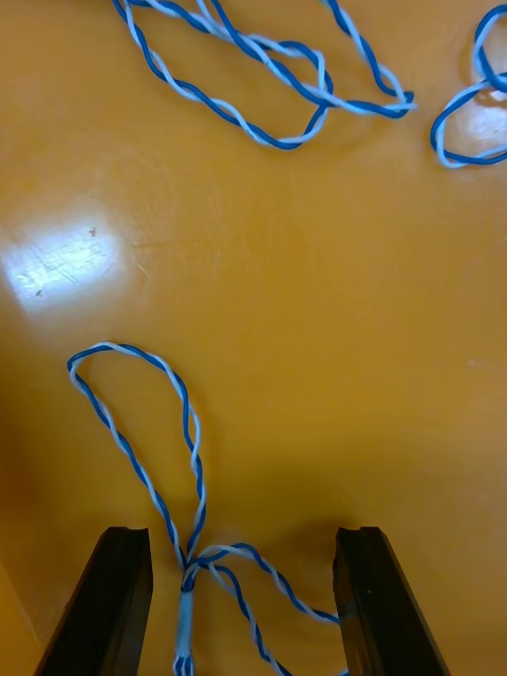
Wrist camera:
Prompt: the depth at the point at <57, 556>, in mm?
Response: Around 116 millimetres.

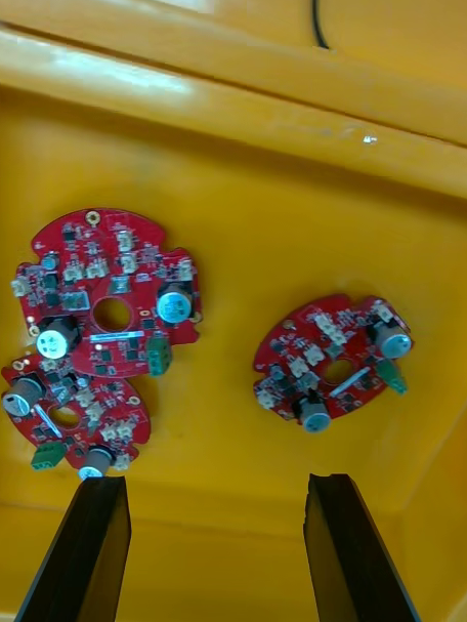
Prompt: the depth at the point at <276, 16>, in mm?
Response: Around 165 millimetres.

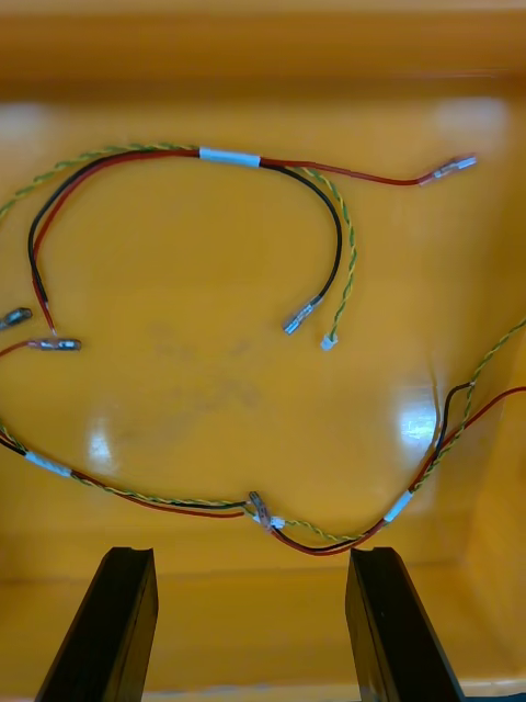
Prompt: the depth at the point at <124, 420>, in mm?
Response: Around 217 millimetres.

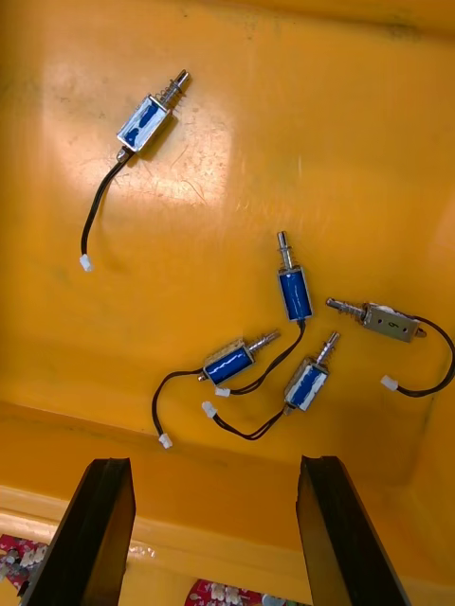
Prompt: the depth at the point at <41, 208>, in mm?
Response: Around 231 millimetres.

